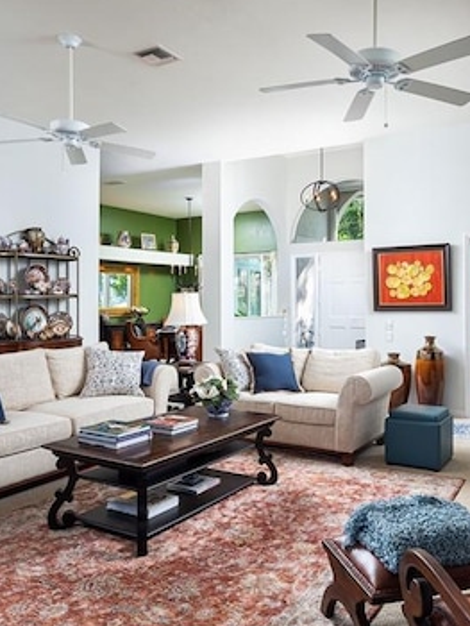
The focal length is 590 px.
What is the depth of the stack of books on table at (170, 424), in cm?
357.6
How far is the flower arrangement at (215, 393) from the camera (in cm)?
392.5
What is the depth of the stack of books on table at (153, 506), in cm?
321.1
